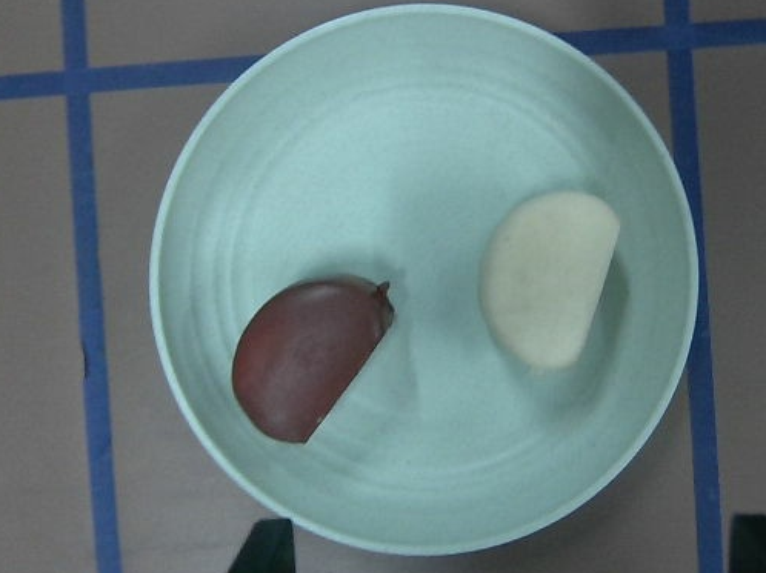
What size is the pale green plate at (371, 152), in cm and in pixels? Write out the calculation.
Actual span: about 19.6 cm
Opposite edges: (423, 5), (423, 553)
Span in pixels = 553 - 5 = 548 px
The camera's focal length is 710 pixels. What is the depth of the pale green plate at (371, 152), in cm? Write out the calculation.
Depth = focal length * actual span / span in pixels = 710 * 19.6 / 548 = 25.4 cm
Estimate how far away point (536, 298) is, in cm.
25.9
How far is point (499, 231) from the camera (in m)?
0.266
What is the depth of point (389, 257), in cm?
27.4
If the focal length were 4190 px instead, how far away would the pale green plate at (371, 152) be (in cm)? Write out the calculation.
Depth = focal length * actual span / span in pixels = 4190 * 19.6 / 548 = 149.9 cm
